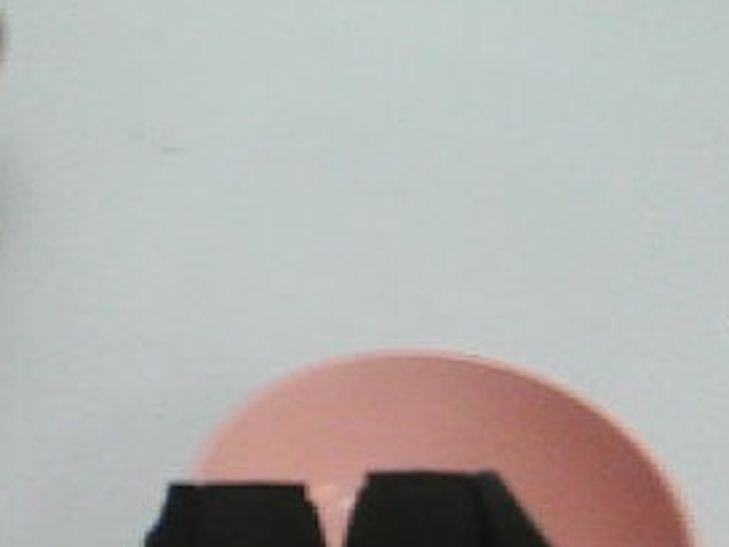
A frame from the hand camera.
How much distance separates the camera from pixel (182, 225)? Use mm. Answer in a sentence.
Seen from the camera, pixel (182, 225) lies at a depth of 536 millimetres.
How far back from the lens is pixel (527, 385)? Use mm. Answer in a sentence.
Pixel (527, 385) has a depth from the camera of 392 millimetres.
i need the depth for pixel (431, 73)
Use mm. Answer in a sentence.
The distance between the lens and pixel (431, 73) is 660 millimetres.
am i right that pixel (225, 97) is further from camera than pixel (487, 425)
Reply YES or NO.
YES
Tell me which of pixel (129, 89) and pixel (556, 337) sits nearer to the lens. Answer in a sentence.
Between pixel (129, 89) and pixel (556, 337), the one more in the foreground is pixel (556, 337).
